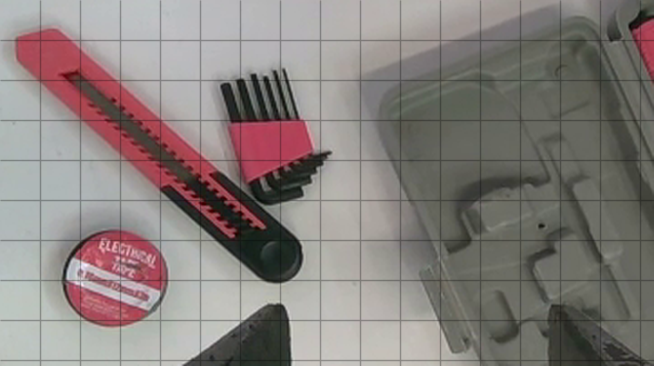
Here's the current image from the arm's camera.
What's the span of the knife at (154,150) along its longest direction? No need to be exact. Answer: 16 cm
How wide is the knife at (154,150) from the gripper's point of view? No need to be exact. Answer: 2 cm
